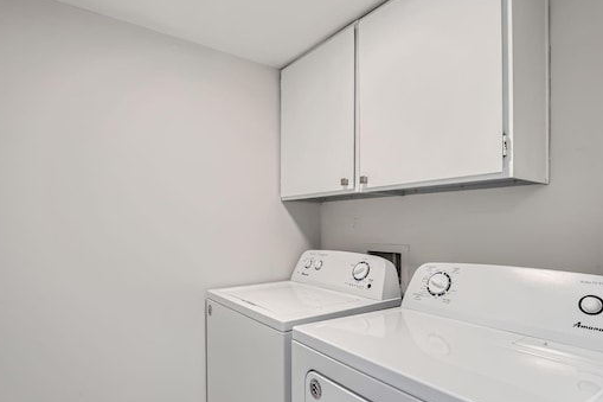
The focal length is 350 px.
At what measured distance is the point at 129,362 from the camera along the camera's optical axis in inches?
59.3

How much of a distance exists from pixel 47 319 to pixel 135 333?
35 cm

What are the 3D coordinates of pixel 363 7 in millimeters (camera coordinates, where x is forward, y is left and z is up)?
(1521, -253, 802)

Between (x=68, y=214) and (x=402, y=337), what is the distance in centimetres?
136

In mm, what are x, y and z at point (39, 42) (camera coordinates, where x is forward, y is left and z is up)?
(1387, 1044, 628)

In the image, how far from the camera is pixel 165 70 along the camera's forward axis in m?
1.68

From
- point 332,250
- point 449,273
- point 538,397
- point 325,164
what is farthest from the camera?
point 332,250

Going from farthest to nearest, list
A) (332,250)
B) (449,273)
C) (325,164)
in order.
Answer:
(332,250) → (325,164) → (449,273)

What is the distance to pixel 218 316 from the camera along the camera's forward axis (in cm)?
159

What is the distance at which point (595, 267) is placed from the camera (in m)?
1.15

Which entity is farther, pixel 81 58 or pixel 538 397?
pixel 81 58

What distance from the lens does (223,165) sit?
184 centimetres

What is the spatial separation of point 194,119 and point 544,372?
5.43ft

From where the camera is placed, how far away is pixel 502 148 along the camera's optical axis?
1077 millimetres

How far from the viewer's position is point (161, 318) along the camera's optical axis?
63.1 inches

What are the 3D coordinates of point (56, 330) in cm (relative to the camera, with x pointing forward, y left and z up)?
(135, 100, -53)

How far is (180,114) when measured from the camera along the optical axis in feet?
5.63

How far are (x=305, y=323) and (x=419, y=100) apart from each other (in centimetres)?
89

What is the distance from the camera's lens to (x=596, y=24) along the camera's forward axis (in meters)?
1.19

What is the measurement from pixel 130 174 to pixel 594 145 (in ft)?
5.76

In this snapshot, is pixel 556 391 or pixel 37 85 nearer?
pixel 556 391

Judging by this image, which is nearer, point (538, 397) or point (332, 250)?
point (538, 397)

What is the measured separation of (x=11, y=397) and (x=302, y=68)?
193cm
